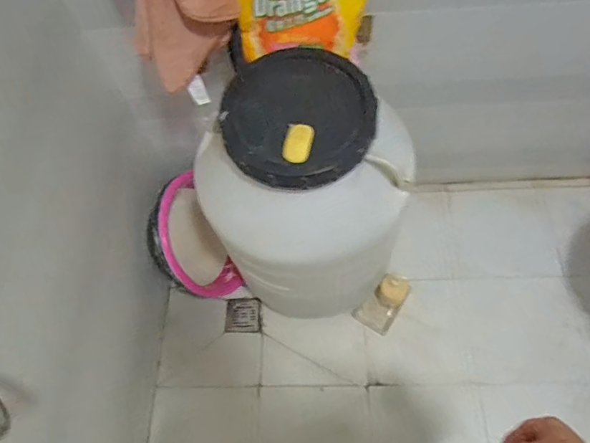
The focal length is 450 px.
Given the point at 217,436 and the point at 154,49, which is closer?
the point at 154,49

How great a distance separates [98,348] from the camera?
3.362 feet

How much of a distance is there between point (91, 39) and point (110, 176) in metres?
0.303

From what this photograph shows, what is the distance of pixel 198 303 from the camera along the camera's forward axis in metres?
1.389

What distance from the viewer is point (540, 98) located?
145.6 centimetres

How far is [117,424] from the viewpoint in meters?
1.084

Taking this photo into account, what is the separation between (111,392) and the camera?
1072 millimetres

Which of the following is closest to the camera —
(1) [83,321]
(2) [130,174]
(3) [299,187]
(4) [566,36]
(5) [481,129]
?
(3) [299,187]

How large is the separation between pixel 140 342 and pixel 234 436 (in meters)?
0.356

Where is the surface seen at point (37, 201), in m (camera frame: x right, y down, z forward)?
(-0.467, -0.037, 0.822)

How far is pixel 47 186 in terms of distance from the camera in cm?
85.2

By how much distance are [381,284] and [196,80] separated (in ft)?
2.452

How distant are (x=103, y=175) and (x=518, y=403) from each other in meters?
1.190

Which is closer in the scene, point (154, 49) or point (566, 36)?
point (154, 49)

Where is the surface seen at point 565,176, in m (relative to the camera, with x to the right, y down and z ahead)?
(0.918, -0.152, 1.538)

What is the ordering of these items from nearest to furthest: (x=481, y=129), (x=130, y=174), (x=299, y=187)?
(x=299, y=187)
(x=130, y=174)
(x=481, y=129)

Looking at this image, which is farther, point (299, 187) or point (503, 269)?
point (503, 269)

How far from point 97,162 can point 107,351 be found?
43.7 cm

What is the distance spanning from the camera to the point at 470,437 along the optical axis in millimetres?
1168

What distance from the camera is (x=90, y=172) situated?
0.989 meters

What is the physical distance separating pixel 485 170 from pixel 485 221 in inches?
13.05

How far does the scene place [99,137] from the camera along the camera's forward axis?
1.015m

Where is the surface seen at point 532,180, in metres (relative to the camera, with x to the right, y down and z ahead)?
(0.839, -0.145, 1.599)
